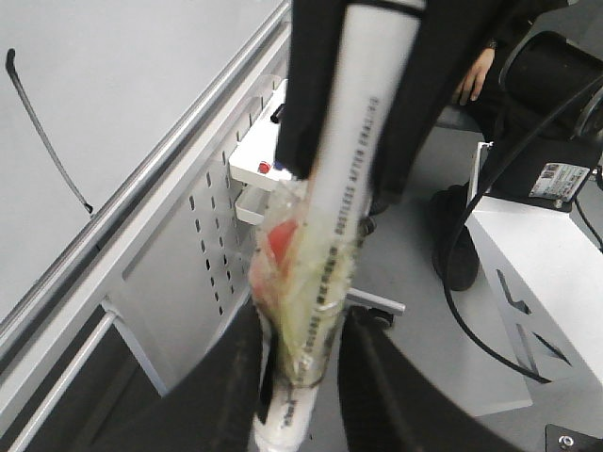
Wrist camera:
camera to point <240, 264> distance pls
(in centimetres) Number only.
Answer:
75.6
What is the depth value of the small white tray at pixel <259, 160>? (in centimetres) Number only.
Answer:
61.6
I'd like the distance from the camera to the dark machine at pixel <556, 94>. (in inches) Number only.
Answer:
15.8
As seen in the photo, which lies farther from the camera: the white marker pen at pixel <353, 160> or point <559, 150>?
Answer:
point <559, 150>
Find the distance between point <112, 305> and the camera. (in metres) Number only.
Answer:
0.422
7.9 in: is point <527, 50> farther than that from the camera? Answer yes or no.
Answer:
yes
